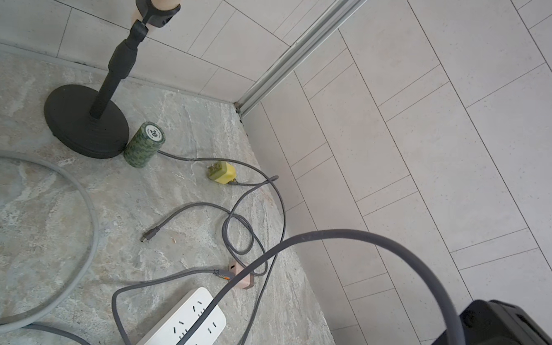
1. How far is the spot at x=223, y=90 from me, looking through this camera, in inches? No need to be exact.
28in
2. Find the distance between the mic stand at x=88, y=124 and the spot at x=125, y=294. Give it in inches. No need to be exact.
9in
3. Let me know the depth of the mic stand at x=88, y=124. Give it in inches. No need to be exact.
16in
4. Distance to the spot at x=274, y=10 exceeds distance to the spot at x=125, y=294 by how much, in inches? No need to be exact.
10in
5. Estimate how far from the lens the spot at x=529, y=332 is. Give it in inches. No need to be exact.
5in
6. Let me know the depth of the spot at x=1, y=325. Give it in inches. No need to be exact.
9in
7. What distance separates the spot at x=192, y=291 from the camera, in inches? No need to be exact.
16in
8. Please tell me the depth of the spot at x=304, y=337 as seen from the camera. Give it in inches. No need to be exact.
22in
